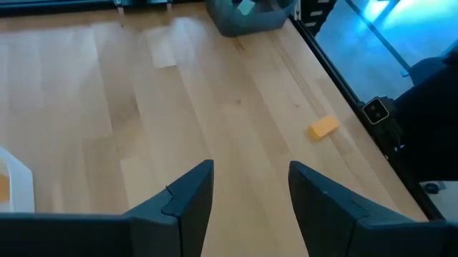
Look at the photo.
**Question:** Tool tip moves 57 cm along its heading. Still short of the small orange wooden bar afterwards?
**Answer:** No.

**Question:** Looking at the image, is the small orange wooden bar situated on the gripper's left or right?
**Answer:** right

